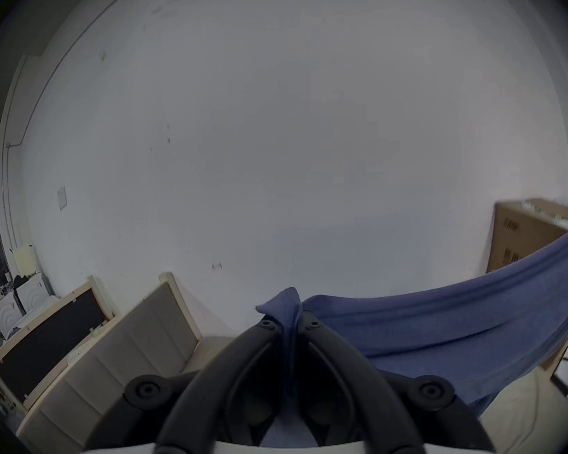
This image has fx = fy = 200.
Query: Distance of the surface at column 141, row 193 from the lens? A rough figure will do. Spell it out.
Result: seven hundred twenty-two millimetres
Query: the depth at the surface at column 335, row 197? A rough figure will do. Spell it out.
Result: six hundred twenty-six millimetres
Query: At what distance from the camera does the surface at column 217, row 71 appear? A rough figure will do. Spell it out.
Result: five hundred fifty millimetres
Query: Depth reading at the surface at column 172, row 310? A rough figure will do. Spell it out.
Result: seven hundred thirty-eight millimetres
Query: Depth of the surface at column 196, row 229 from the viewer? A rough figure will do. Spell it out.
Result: seven hundred twenty-eight millimetres
